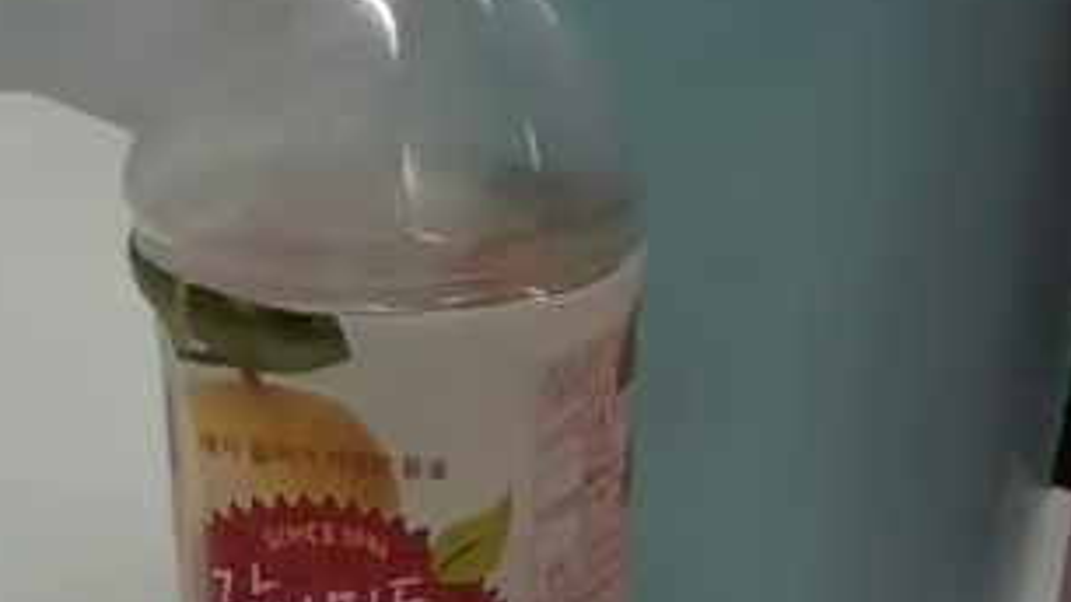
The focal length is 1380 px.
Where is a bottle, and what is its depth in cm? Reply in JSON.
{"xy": [390, 260], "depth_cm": 15.2}
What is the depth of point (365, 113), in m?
0.154
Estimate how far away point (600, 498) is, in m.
0.183
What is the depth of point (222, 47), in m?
0.160
